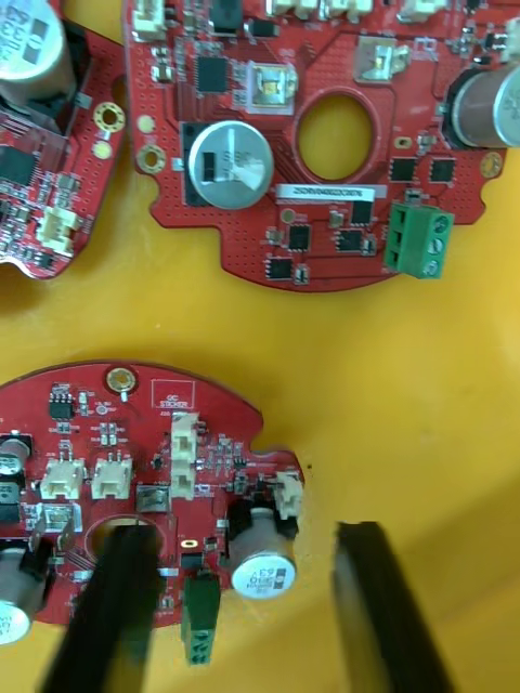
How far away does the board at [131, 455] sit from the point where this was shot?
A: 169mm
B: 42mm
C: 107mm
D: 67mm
C
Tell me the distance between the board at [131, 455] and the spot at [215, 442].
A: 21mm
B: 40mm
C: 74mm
A
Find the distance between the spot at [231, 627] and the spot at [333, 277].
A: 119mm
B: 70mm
A
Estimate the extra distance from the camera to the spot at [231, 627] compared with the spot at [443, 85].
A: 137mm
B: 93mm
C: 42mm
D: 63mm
C
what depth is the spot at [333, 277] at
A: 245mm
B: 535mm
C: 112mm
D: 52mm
C
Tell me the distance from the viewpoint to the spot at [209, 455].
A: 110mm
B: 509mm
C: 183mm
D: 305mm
A
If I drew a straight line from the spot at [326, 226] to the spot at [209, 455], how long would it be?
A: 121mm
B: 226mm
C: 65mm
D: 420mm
C
